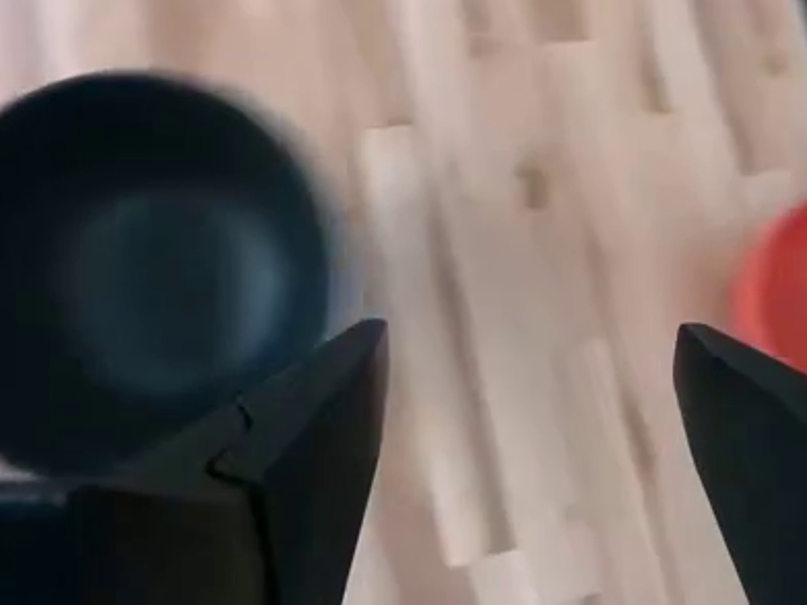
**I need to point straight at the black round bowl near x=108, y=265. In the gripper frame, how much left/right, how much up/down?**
Move the gripper 21.0 centimetres to the left and 7.8 centimetres down.

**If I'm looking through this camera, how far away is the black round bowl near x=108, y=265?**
About 35.3 centimetres from the camera.

